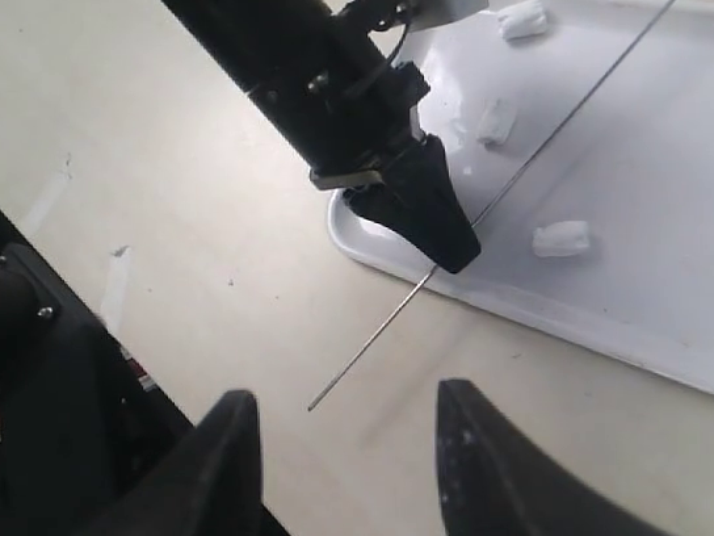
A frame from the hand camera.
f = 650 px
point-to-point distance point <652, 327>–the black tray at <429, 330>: Can't see any black tray
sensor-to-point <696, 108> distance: 355 mm
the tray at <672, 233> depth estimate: 344 mm
